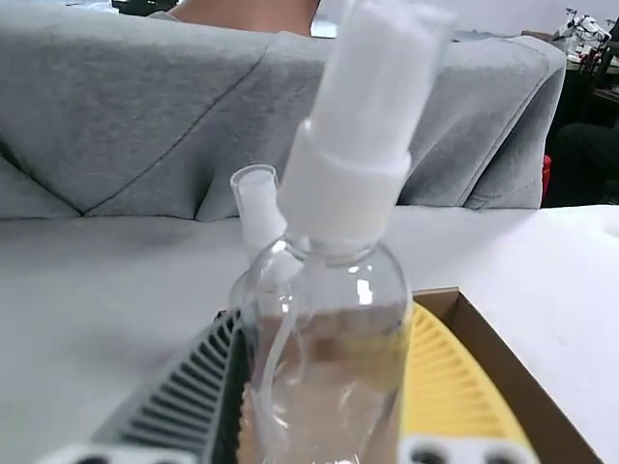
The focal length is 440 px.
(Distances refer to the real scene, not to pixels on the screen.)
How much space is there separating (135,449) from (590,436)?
0.291m

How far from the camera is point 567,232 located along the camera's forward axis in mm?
493

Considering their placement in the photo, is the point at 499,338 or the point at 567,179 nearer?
the point at 499,338

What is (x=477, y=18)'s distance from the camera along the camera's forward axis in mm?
2007

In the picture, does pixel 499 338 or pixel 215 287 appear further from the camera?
pixel 215 287

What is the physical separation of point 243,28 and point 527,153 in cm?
27.6

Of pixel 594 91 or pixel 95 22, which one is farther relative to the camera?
pixel 594 91

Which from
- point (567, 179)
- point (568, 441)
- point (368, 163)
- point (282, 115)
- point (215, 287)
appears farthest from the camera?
point (567, 179)

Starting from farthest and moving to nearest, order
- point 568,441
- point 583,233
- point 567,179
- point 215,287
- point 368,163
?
point 567,179, point 583,233, point 215,287, point 568,441, point 368,163

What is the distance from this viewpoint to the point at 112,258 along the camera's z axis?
1.155ft

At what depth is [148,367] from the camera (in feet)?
0.878

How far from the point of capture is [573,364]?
31.6cm

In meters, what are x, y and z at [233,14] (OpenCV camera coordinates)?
(-0.062, -0.176, 0.353)

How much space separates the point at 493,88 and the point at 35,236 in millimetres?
379

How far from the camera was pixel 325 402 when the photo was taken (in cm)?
9.6

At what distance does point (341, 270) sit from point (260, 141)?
19.9 cm

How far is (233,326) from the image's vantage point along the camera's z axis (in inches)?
4.23

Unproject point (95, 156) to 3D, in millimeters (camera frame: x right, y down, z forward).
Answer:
(-134, -48, 272)

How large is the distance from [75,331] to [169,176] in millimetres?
118

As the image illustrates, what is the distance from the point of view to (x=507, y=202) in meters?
0.470

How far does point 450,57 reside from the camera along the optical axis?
29.5 cm

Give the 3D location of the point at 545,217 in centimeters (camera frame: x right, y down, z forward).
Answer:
(27.8, -1.9, 51.8)

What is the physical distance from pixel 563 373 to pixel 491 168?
20.4 centimetres
